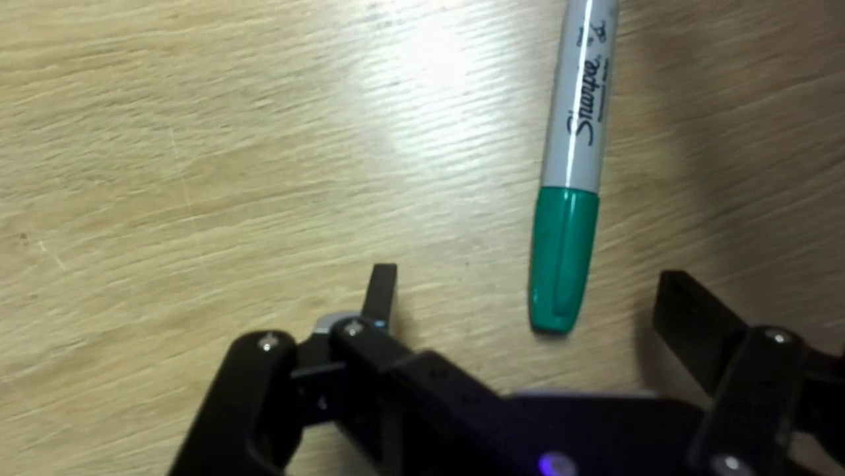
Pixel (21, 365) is 0.0 inches above the table.
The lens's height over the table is 7.5 inches.
